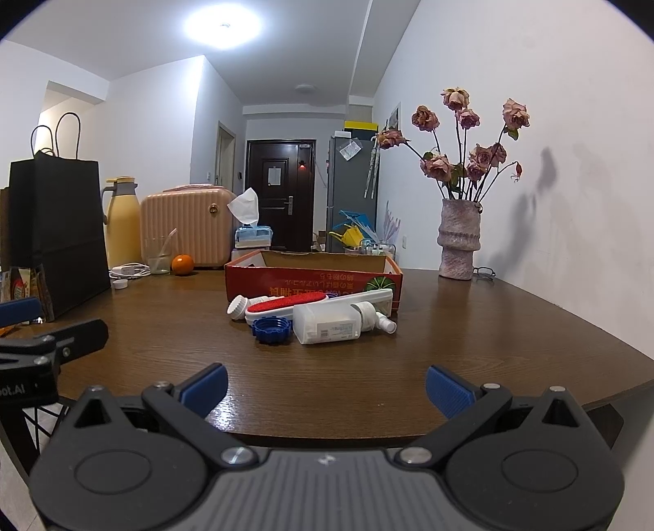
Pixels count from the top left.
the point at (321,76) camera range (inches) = 124.2
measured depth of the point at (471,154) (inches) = 26.6
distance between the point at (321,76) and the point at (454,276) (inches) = 142.0
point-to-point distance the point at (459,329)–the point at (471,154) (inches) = 19.7
